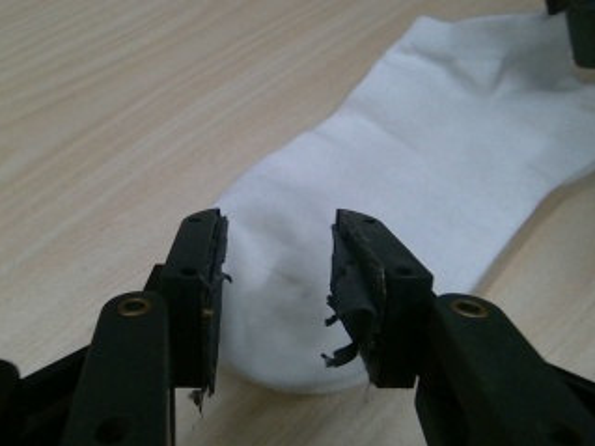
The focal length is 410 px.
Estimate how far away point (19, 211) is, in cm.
15.1
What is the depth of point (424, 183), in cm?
15.2
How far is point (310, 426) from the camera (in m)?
0.11
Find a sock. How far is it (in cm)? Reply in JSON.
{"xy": [467, 125], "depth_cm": 16.5}
